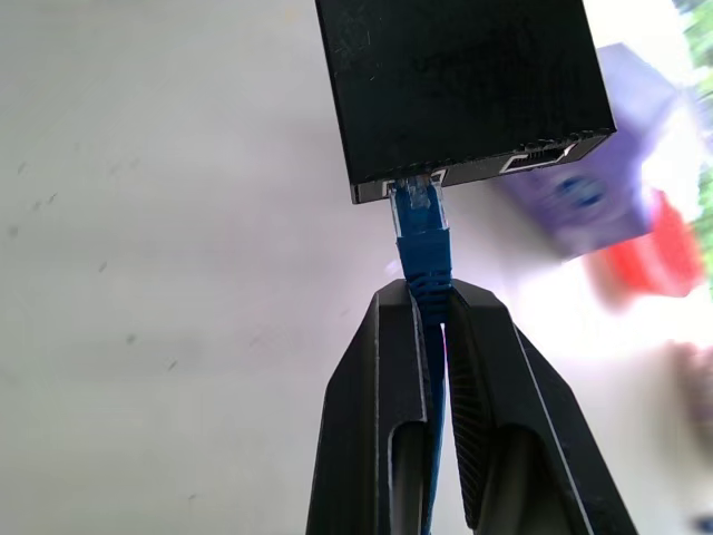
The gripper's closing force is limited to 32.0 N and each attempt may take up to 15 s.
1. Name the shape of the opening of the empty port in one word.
Rectangular
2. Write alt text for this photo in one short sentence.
A black gripper holds a blue cable plugged into a black box above a pale surface.
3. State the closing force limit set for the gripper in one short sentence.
The closing force limit is 32.0 N.
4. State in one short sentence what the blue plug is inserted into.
The blue plug is inserted into a port on the black box.
5. Find the real distance, not the image one, between the surface at (335, 94) and the surface at (392, 132). [mm] Just the number.
14
